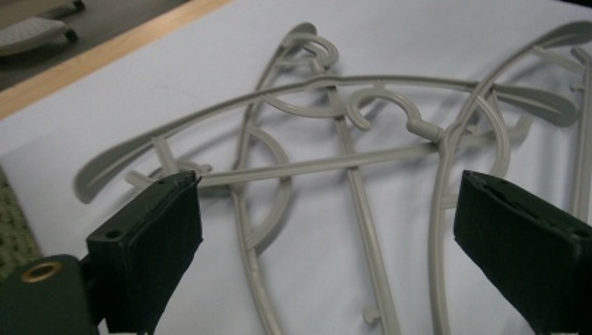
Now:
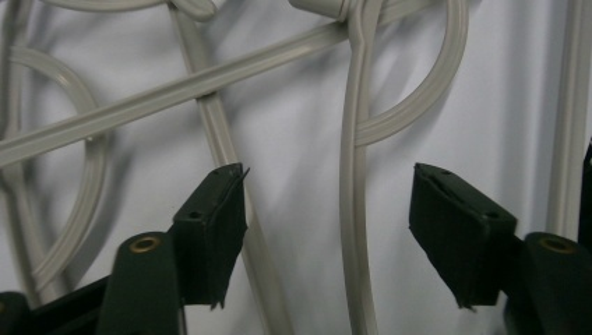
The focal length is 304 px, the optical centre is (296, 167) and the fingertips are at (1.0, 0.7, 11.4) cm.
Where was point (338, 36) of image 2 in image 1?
[431, 150]
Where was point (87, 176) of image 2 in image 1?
[279, 198]
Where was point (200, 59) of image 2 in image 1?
[349, 149]
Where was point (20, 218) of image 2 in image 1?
[241, 212]
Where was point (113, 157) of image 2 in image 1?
[288, 191]
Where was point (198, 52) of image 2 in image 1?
[348, 145]
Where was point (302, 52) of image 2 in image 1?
[407, 155]
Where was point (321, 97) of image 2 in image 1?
[415, 182]
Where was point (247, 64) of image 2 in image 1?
[376, 156]
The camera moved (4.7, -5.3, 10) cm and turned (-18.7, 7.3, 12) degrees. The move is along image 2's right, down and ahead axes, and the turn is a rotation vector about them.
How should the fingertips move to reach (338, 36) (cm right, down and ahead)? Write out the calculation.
In image 1: (431, 150)
Lens distortion: small
With the camera's turn undone = (431, 150) rotated by (18.7, -7.3, -12) degrees = (379, 23)
Disparity in x = 379 − 338 = 41 px
Pixels from centre = 379 − 296 = 83 px
Depth = (focal length × move right − pixels from centre × move ahead) ÷ disparity = (304 × 4.7 − 83 × 10) ÷ 41 = (1428.8 − 830) ÷ 41 = 598.8 ÷ 41 = 14.6 cm
Right of the camera = (x − centre x) × depth ÷ focal length = (338 − 296) × 14.6 ÷ 304 = 2.0 cm
Down from the camera = (y − centre y) × depth ÷ focal length = (36 − 167) × 14.6 ÷ 304 = -6.3 cm
From the fingertips = (right, down, depth) − fingertips = (2.0, -6.3, 14.6) − (1.0, 0.7, 11.4) = (1.0, -7.0, 3.2) cm
If I closed now, would that point be between the fingertips? no
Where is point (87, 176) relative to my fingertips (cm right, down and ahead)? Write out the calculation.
In image 1: (279, 198)
Lens distortion: small
With the camera's turn undone = (279, 198) rotated by (18.7, -7.3, -12) degrees = (235, 105)
Disparity in x = 235 − 87 = 148 px
Pixels from centre = 235 − 296 = -61 px
Depth = (focal length × move right − pixels from centre × move ahead) ÷ disparity = (304 × 4.7 − (-61) × 10) ÷ 148 = (1428.8 − (-610)) ÷ 148 = 2038.8 ÷ 148 = 13.8 cm
Right of the camera = (x − centre x) × depth ÷ focal length = (87 − 296) × 13.8 ÷ 304 = -9.5 cm
Down from the camera = (y − centre y) × depth ÷ focal length = (176 − 167) × 13.8 ÷ 304 = 0.4 cm
From the fingertips = (right, down, depth) − fingertips = (-9.5, 0.4, 13.8) − (1.0, 0.7, 11.4) = (-10.5, -0.3, 2.4) cm
If I closed now, would that point be between the fingertips? no
